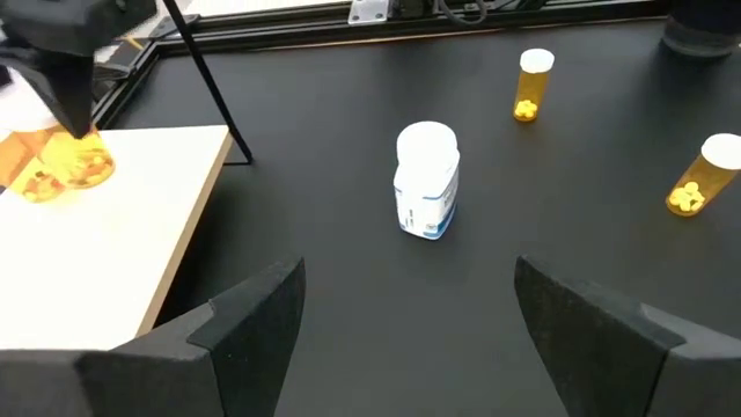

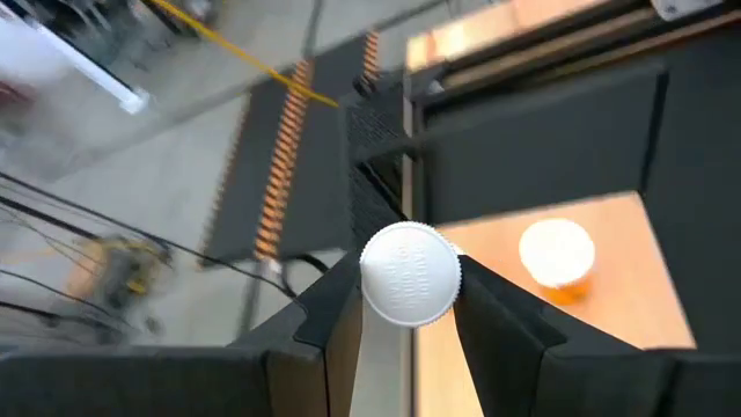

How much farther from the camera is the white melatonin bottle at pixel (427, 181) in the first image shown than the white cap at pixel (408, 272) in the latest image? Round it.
16 centimetres.
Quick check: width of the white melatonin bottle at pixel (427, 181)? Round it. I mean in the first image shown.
5 centimetres.
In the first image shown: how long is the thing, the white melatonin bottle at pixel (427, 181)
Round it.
9 centimetres.
